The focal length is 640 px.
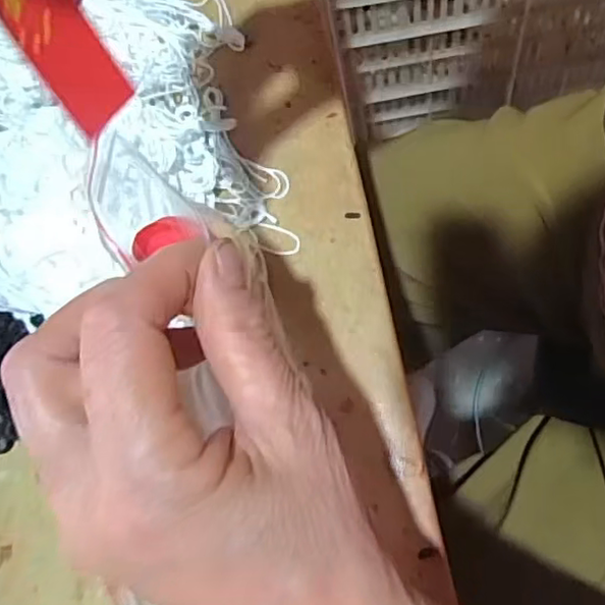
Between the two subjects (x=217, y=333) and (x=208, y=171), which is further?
(x=208, y=171)

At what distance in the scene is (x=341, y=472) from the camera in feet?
0.618

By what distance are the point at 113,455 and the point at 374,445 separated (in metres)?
0.146

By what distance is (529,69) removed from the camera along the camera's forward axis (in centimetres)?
68.1

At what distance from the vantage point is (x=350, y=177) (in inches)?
12.64

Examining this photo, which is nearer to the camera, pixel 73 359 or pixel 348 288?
pixel 73 359

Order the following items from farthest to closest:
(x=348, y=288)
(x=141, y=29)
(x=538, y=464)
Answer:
(x=538, y=464) → (x=141, y=29) → (x=348, y=288)

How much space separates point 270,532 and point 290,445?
0.023 meters

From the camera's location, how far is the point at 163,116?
0.331 m

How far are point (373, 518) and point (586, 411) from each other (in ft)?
1.108

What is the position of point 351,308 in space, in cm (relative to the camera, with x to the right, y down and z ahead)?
(2.4, 0.2, 30.3)

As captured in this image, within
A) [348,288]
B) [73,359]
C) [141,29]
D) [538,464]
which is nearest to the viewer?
[73,359]

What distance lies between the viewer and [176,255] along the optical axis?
192mm

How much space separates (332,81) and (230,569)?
0.840ft

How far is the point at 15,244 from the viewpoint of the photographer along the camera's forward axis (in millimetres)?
316

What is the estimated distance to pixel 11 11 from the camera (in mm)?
157

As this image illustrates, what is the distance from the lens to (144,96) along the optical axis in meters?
0.333

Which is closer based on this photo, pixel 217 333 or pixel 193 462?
pixel 193 462

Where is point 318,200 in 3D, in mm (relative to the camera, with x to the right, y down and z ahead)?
(9, -52, 321)

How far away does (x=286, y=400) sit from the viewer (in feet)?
0.622

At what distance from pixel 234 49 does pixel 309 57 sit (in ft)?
0.143

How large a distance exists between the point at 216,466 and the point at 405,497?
13.4 centimetres

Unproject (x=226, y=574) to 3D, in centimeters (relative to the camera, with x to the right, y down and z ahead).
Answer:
(-1.8, 6.7, 17.2)
